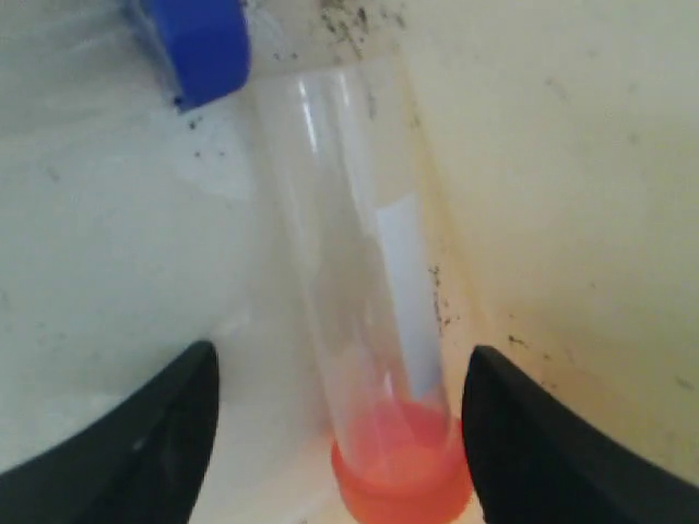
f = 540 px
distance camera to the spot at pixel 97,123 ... 10.3 cm
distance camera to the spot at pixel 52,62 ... 9.8 cm
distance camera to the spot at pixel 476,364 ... 11.1 cm
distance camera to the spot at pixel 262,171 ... 11.7 cm
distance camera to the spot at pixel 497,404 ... 10.0 cm
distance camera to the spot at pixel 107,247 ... 10.9 cm
